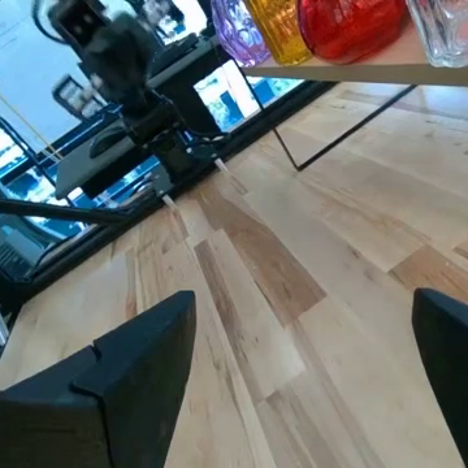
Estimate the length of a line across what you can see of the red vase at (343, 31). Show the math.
True span ≈ 5.6 cm
Endpoints: (302, 31), (399, 31)
Apparent span = 399 - 302 = 97 px
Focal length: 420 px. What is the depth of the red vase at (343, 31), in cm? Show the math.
Depth = focal length × true span / apparent span = 420 × 5.6 / 97 = 24.2 cm
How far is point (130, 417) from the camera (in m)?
0.067
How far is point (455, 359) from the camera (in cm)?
8.6
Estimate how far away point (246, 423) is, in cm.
27.8
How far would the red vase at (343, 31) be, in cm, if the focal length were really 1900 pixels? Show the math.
Depth = focal length × true span / apparent span = 1900 × 5.6 / 97 = 109.7 cm
